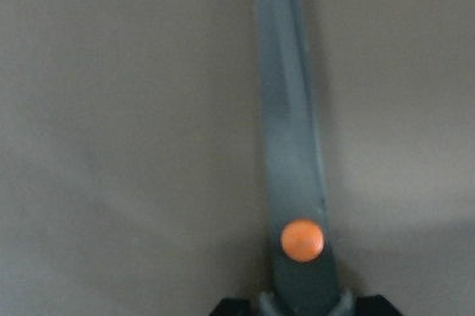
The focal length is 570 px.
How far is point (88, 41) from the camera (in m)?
0.135
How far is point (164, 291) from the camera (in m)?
0.148
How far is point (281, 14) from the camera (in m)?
0.132
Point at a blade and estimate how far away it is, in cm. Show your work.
Pixel: (306, 285)
Endpoints: (261, 112), (310, 105)
Apparent size = sqrt((310 - 261)**2 + (112 - 105)**2) = 49 px
True size ~ 1.2 cm
Distance = focal length * true size / apparent size = 570 * 1.2 / 49 = 14.0 cm
